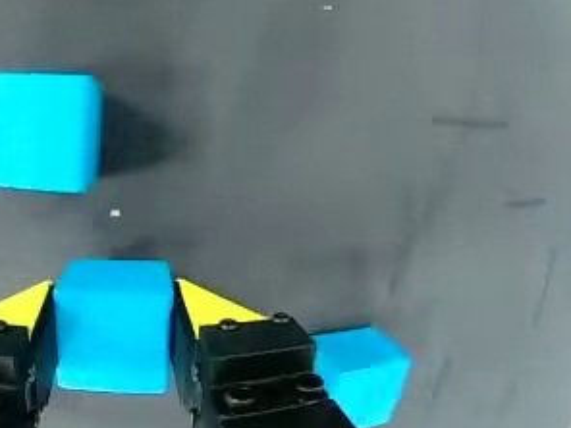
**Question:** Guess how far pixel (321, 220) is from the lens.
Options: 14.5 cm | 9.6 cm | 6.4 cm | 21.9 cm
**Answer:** 14.5 cm

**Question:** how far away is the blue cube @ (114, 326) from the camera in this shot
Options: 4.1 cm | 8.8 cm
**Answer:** 8.8 cm

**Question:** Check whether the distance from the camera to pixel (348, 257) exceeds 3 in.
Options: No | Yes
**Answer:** Yes

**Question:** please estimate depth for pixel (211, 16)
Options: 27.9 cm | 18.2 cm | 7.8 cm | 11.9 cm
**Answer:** 11.9 cm

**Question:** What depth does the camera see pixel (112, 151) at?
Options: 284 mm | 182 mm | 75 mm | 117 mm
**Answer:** 117 mm

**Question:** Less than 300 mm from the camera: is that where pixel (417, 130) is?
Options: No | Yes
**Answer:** Yes

